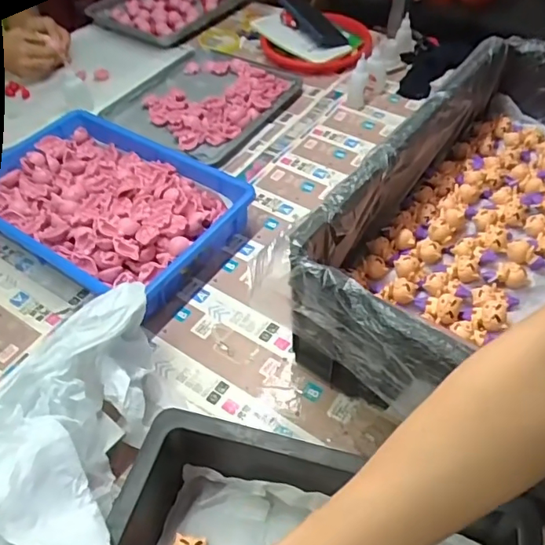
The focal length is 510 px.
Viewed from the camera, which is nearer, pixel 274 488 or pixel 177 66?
pixel 274 488

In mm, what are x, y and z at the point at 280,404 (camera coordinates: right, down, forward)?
(9, 140, 543)

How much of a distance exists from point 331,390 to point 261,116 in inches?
20.69

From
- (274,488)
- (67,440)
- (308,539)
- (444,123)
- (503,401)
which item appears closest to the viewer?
(503,401)

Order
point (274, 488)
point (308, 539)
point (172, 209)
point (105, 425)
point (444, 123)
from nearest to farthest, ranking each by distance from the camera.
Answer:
point (308, 539) < point (274, 488) < point (105, 425) < point (444, 123) < point (172, 209)

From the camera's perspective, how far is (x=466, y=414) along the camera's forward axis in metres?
0.270

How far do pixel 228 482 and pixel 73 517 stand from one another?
0.477 ft

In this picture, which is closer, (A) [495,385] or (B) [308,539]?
(A) [495,385]

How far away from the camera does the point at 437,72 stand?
3.058 feet

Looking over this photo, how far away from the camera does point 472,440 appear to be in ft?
0.885

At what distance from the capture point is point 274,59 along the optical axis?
1.039 meters

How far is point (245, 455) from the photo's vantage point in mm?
440

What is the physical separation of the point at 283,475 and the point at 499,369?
0.247 meters

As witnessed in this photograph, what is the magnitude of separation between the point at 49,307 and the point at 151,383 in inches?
7.89

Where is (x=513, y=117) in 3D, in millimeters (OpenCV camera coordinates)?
(343, -220, 723)

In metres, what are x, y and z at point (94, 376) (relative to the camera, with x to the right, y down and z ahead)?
(-0.173, 0.101, 0.494)

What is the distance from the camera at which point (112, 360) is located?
1.631ft

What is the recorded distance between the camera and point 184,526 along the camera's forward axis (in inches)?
18.03

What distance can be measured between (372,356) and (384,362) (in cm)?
1.4

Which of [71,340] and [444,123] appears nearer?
[71,340]

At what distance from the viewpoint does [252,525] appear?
1.487 feet

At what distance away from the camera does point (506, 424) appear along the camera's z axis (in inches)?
10.35

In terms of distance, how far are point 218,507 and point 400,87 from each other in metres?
0.800
